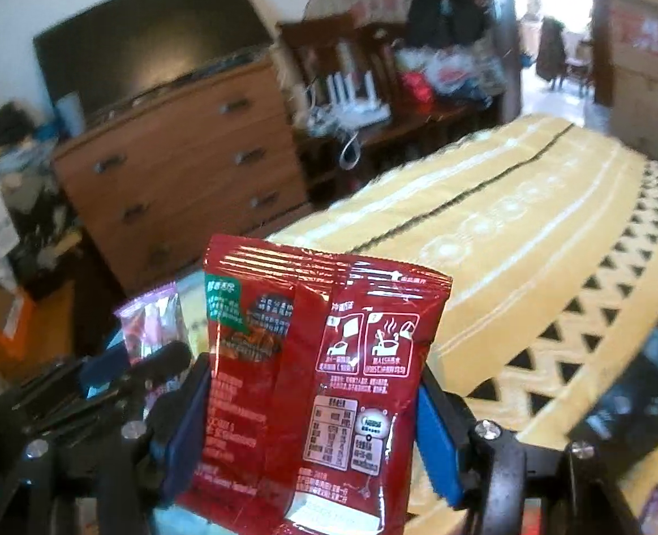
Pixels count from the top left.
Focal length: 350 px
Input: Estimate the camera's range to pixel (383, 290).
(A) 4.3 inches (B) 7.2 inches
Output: (A) 4.3 inches
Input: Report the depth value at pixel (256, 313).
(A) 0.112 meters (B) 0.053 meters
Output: (A) 0.112 meters
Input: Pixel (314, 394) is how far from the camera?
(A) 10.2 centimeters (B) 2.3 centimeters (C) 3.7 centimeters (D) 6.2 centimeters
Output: (A) 10.2 centimeters
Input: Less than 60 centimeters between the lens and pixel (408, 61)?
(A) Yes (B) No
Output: (B) No
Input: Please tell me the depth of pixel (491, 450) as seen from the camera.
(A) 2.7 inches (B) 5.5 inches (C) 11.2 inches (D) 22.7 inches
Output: (A) 2.7 inches
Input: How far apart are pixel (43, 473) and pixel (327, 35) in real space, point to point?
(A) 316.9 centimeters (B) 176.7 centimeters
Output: (B) 176.7 centimeters
